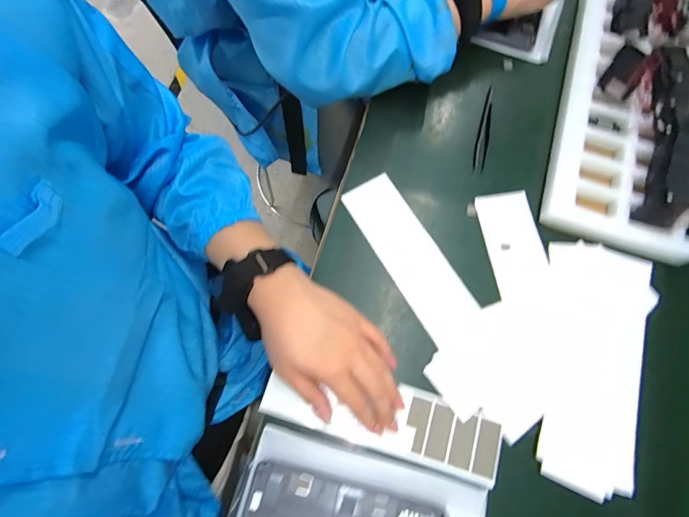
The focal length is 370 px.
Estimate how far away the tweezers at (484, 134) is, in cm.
42.5
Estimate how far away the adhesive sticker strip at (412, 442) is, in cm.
33.7
